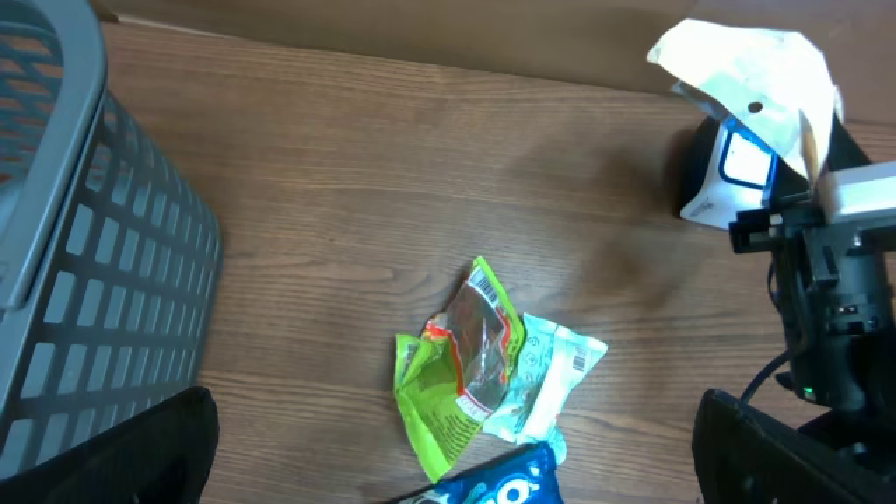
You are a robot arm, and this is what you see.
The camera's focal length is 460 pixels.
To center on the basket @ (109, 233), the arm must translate left.
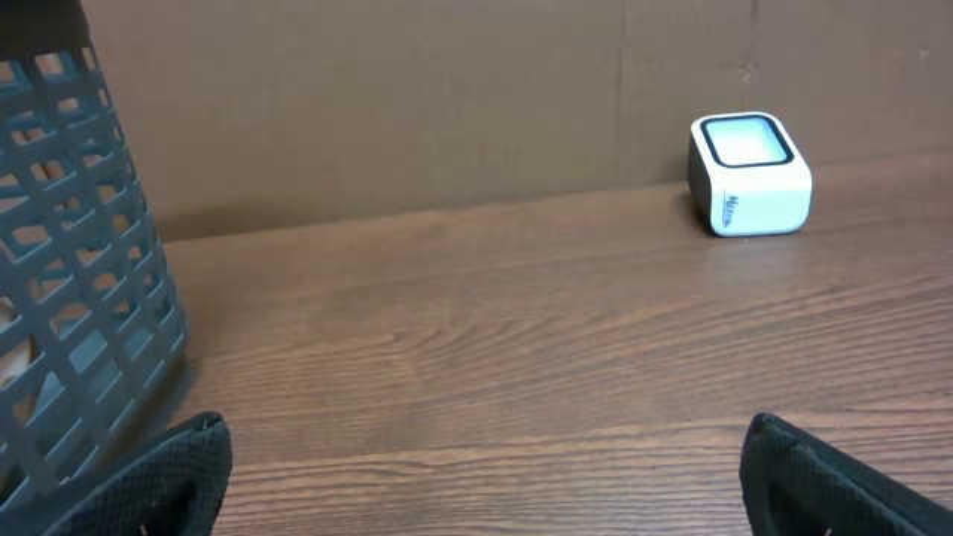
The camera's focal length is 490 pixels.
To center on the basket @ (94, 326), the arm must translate left.
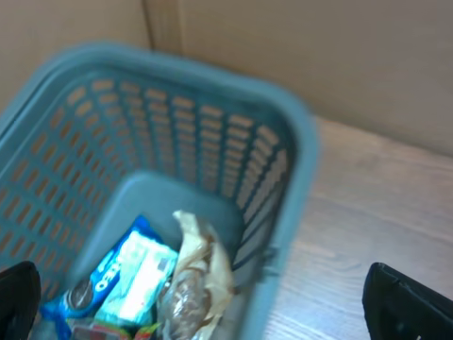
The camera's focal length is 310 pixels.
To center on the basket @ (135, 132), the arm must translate left.
